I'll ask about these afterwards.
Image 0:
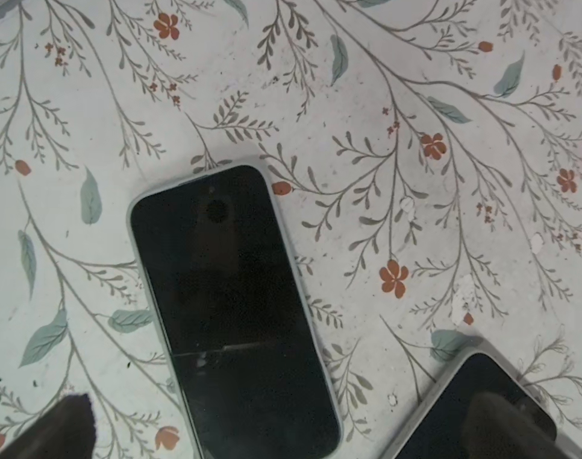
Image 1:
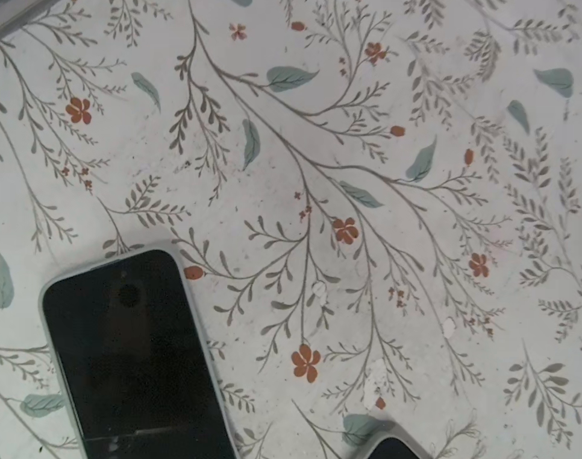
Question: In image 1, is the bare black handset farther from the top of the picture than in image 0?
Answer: yes

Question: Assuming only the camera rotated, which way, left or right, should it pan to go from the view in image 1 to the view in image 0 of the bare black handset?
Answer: left

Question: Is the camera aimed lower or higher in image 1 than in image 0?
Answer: higher

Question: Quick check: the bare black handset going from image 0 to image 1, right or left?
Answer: left

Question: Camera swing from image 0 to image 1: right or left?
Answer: right

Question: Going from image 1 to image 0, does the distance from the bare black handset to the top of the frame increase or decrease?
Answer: decrease

